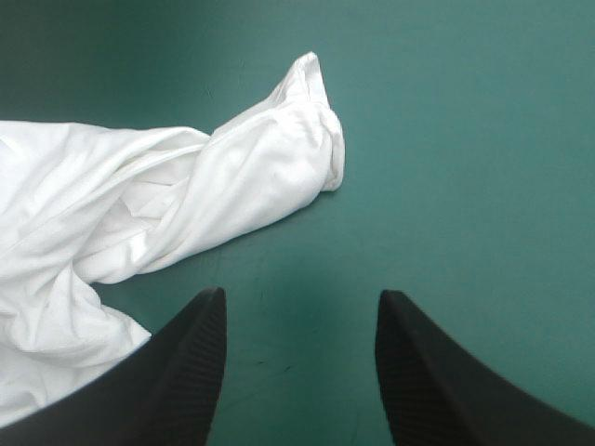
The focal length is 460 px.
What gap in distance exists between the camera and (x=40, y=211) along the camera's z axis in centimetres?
34.1

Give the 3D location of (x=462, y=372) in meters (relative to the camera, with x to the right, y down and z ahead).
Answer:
(0.029, 0.030, 0.081)

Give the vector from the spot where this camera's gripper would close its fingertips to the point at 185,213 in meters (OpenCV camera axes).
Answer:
(-0.076, -0.024, 0.188)

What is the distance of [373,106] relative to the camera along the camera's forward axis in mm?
356

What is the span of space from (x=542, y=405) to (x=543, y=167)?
0.315 m

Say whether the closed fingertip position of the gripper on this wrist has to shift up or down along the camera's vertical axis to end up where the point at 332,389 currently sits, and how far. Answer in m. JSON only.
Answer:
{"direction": "down", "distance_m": 0.098}

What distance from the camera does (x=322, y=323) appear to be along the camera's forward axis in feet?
1.075

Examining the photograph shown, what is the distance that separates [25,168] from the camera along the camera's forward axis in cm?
34.9

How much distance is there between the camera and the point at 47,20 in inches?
14.69

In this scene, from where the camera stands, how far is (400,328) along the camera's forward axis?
9.8 centimetres

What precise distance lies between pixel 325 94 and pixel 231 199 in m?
0.115

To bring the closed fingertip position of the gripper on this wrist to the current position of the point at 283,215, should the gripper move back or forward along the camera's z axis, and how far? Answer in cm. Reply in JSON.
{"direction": "forward", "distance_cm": 21.1}

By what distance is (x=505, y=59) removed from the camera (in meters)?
0.361

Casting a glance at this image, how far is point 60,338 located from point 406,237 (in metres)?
0.255

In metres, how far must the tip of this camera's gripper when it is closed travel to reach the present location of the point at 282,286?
0.213

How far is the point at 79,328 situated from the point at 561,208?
1.169 feet

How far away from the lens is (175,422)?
7.8cm

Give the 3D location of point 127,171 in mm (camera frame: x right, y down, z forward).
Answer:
(-117, -21, 320)

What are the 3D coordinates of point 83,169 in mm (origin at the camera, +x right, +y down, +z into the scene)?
(-158, -24, 343)

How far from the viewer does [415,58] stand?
0.363 metres

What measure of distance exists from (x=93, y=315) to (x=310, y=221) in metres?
0.169

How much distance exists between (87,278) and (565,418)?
32.7cm
